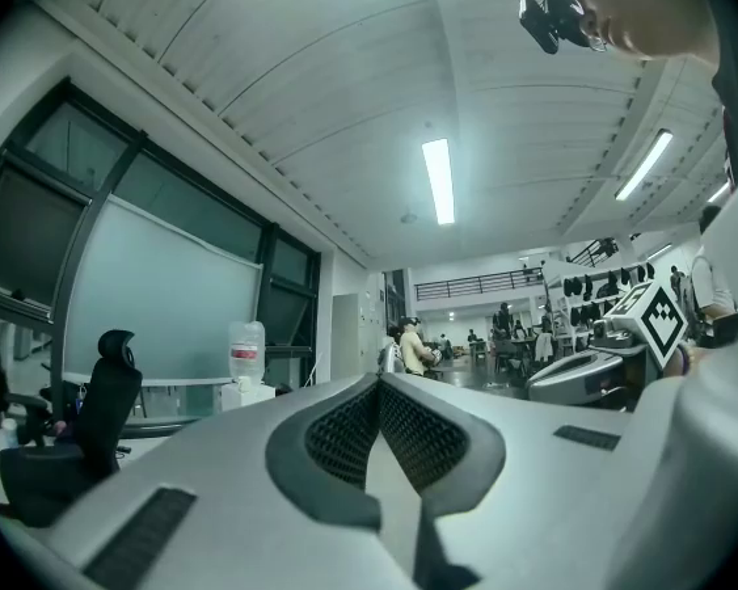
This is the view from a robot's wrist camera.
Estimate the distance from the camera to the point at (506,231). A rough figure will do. 9 feet.
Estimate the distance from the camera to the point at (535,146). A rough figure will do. 4 feet.
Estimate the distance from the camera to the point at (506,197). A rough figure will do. 7 feet.
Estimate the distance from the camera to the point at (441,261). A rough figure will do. 11 feet.
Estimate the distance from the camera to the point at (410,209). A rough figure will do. 8 feet.
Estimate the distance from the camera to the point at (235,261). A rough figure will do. 6 feet.
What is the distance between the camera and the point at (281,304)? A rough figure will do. 8 feet.
